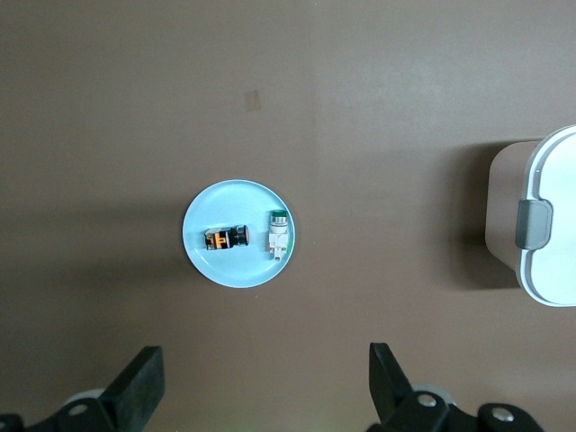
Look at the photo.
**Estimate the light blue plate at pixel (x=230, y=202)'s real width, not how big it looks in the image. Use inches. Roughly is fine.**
I'd put it at 7 in.

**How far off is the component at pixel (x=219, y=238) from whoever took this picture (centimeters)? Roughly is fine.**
It's roughly 56 cm from the lens.

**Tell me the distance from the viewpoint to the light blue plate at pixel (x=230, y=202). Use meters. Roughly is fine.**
Somewhere near 0.58 m.

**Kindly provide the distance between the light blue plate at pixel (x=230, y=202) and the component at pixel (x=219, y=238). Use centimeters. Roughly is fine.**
They're about 6 cm apart.

